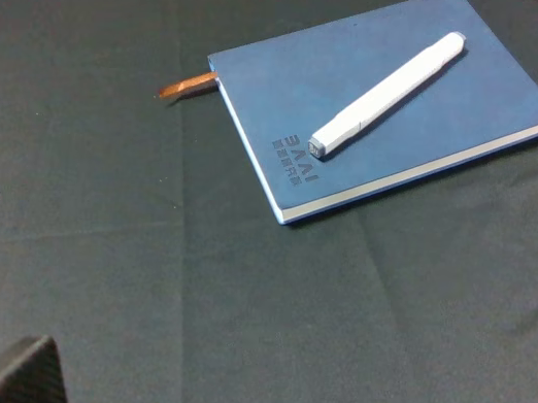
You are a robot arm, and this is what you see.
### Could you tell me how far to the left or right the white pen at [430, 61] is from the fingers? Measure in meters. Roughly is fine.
0.09 meters to the right.

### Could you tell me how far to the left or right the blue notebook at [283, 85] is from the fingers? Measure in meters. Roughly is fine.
0.01 meters to the left.

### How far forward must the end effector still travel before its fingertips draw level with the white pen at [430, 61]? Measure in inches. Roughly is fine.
14 inches.

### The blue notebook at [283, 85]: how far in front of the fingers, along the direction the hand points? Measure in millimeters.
345 millimeters.

